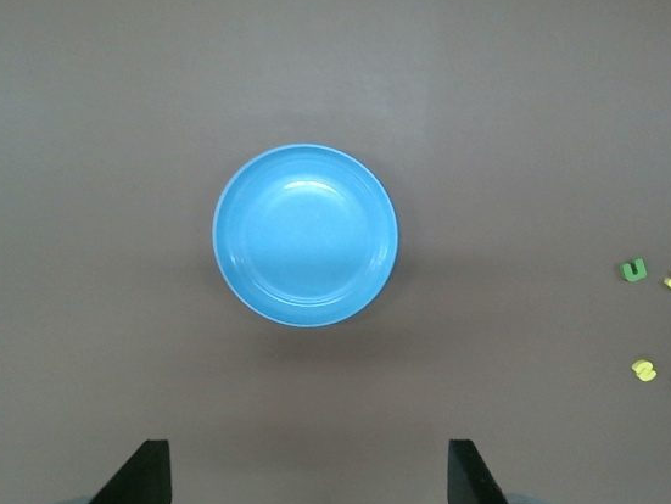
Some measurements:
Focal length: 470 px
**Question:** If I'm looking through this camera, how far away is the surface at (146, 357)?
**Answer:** Around 0.557 m.

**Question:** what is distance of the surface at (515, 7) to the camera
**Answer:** It's roughly 0.490 m from the lens.

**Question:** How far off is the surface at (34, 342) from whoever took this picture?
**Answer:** Its depth is about 0.557 m.

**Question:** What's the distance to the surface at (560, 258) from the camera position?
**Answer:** The surface at (560, 258) sits about 0.530 m away.

